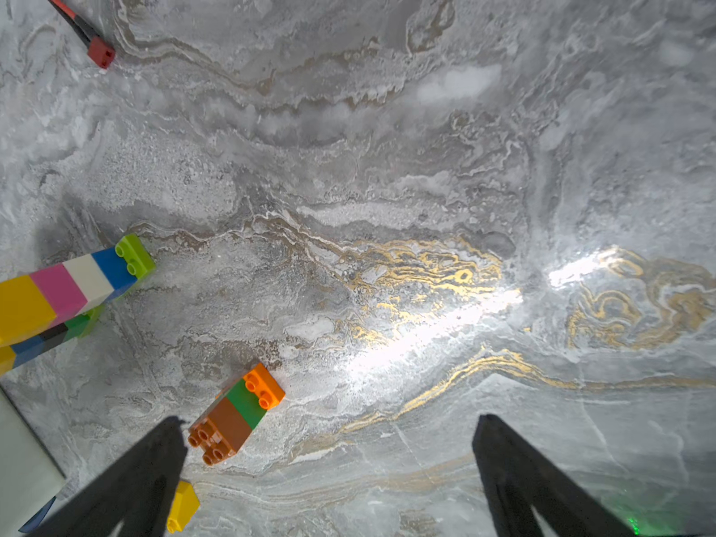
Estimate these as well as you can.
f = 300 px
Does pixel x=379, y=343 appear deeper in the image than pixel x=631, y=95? yes
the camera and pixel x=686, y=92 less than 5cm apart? no
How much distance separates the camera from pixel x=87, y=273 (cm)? about 20.7cm
